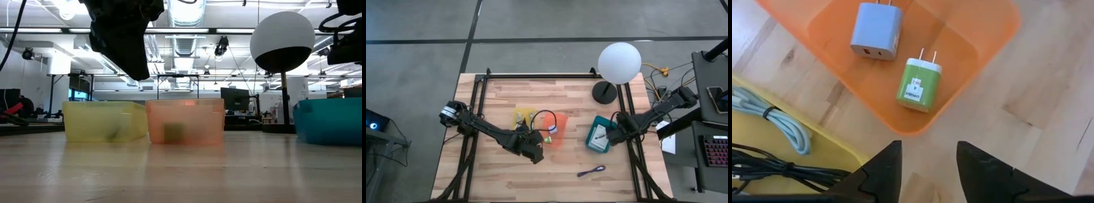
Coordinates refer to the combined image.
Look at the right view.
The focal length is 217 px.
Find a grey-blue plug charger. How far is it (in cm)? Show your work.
Location: (877, 31)
Edges: (855, 24), (899, 31)
Apparent size = sqrt((899 - 855)**2 + (31 - 24)**2) = 45 px
Real size ~ 4.2 cm
Distance = focal length * real size / apparent size = 217 * 4.2 / 45 = 20.3 cm
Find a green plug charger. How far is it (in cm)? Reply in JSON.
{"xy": [919, 85], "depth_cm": 17.9}
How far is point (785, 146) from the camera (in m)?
0.208
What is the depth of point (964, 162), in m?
0.093
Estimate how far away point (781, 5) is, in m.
0.237
